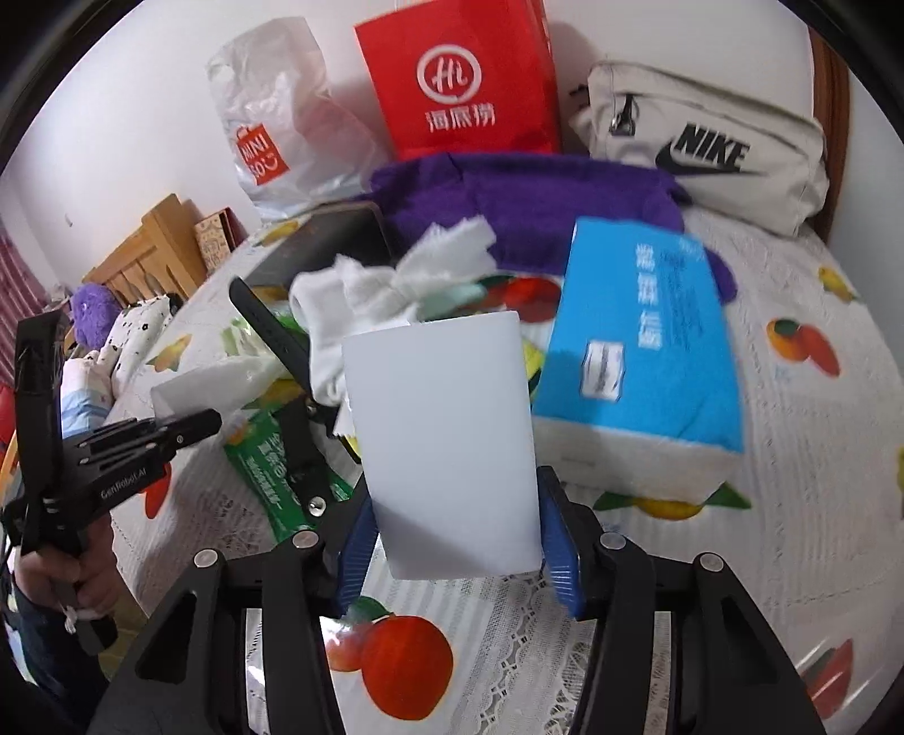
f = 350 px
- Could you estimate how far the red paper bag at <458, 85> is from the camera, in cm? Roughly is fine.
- 31cm from the camera.
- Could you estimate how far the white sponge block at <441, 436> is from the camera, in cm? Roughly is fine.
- 9cm from the camera.
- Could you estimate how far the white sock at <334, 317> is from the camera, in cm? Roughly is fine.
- 18cm from the camera.
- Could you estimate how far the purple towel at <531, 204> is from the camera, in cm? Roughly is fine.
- 33cm from the camera.
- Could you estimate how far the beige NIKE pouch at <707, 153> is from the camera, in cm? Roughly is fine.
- 25cm from the camera.
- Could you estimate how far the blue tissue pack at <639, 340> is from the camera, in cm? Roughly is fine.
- 13cm from the camera.
